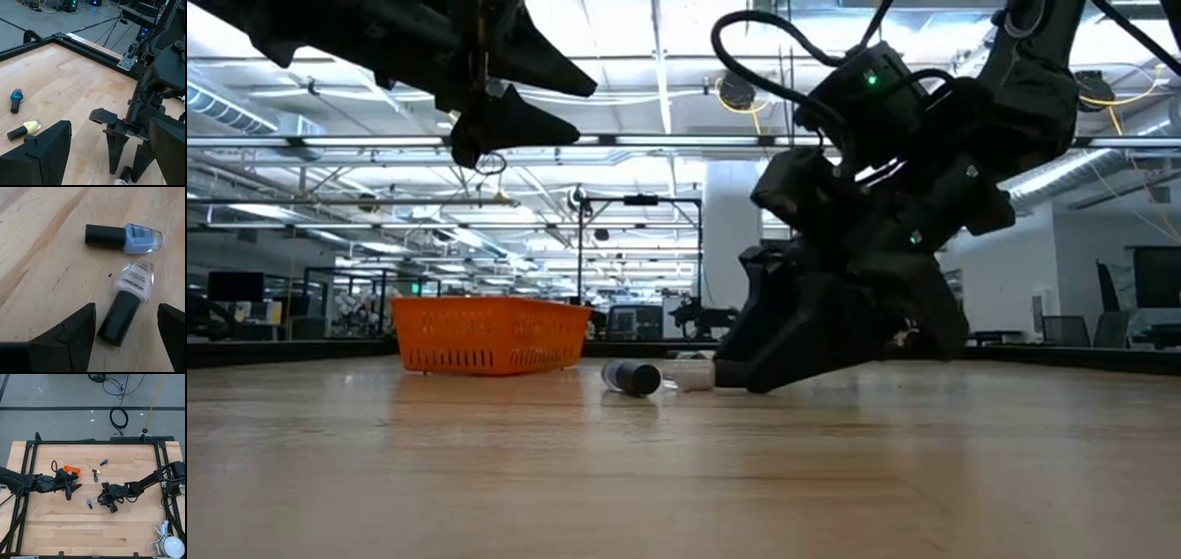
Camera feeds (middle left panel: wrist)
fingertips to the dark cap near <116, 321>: 1.4 centimetres
